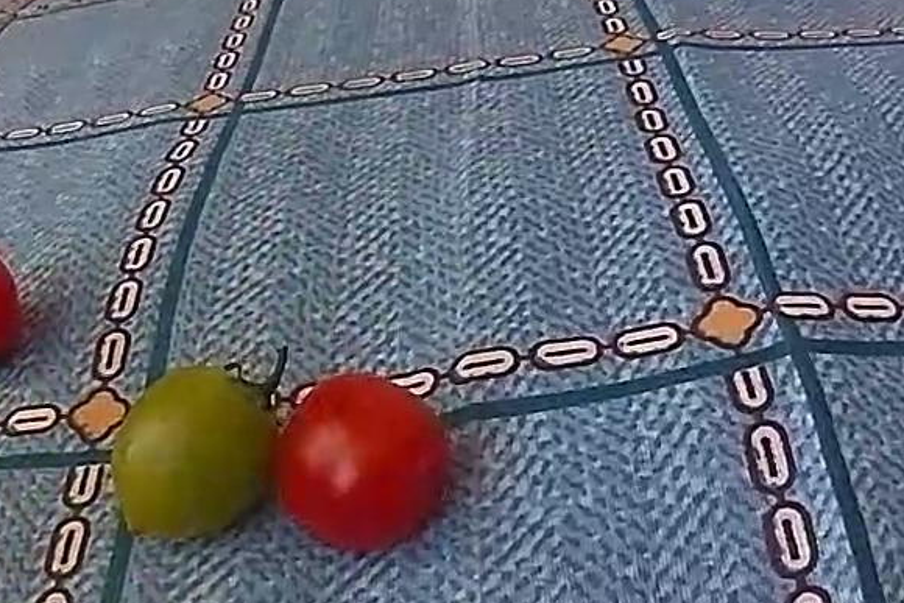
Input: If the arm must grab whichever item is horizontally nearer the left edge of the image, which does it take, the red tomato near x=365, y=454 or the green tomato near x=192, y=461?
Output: the green tomato
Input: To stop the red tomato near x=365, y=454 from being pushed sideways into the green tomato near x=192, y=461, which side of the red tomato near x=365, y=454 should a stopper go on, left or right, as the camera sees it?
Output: left
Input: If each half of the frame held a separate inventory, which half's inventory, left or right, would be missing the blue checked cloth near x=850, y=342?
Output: left
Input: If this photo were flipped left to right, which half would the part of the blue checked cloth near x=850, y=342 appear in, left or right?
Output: left
